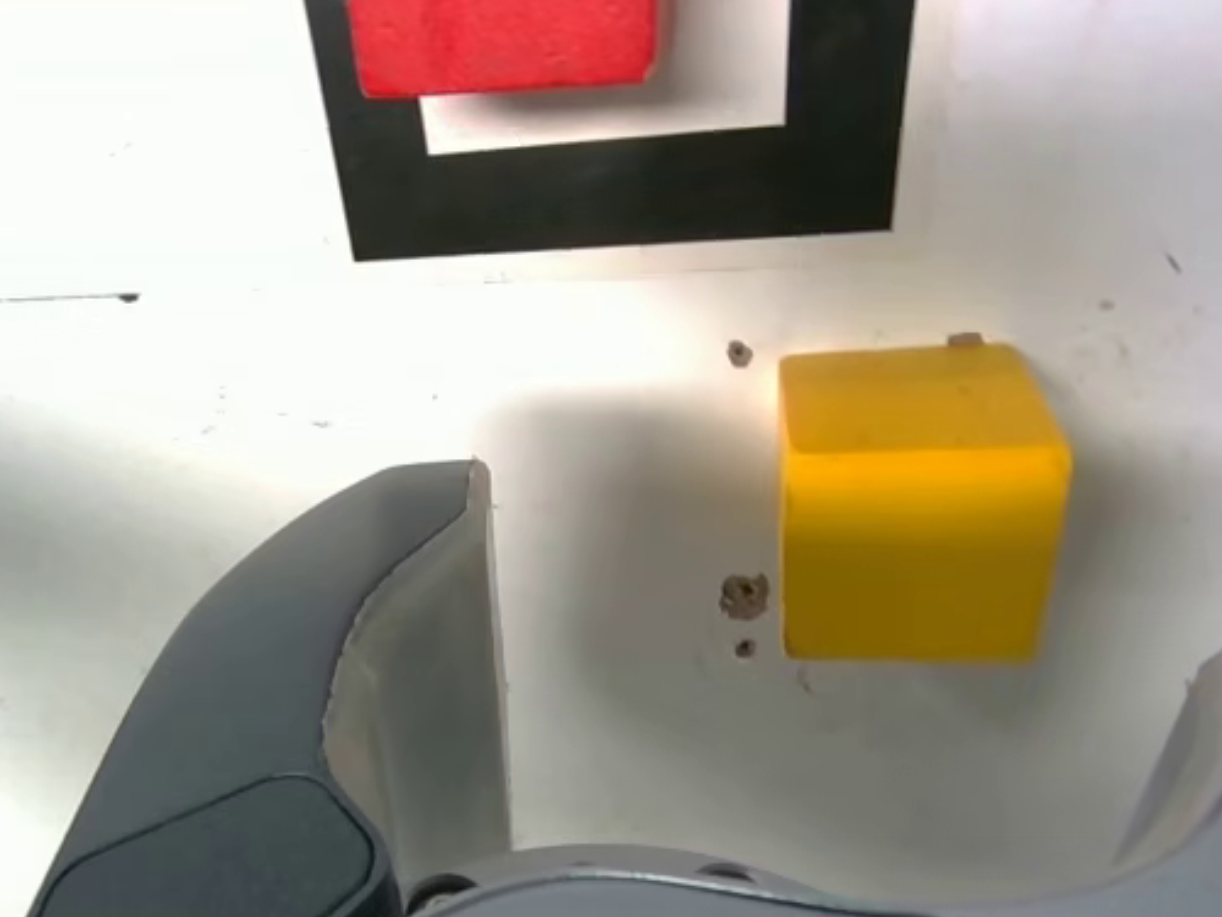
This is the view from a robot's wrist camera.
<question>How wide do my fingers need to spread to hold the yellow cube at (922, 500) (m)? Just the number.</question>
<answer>0.04</answer>
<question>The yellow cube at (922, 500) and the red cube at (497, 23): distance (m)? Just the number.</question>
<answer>0.09</answer>
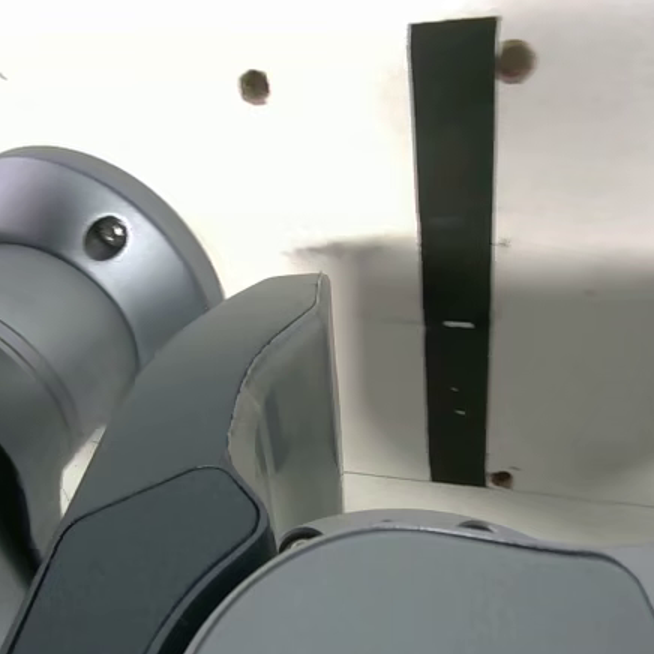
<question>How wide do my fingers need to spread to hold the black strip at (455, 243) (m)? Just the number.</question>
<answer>0.02</answer>
